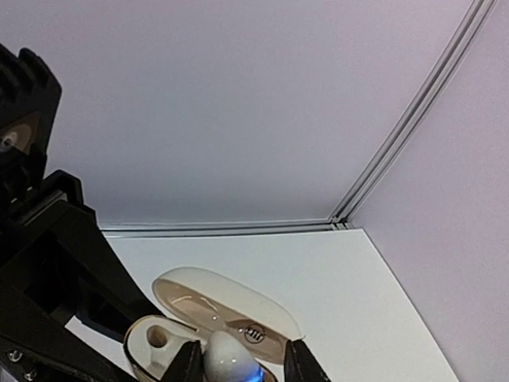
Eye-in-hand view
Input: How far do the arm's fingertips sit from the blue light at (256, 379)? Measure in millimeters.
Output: About 9mm from the blue light at (256, 379).
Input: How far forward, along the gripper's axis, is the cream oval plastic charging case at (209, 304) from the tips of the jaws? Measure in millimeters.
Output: Around 18mm forward.
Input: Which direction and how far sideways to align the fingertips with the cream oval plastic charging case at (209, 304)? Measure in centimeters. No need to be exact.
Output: For the cream oval plastic charging case at (209, 304): 1cm left.
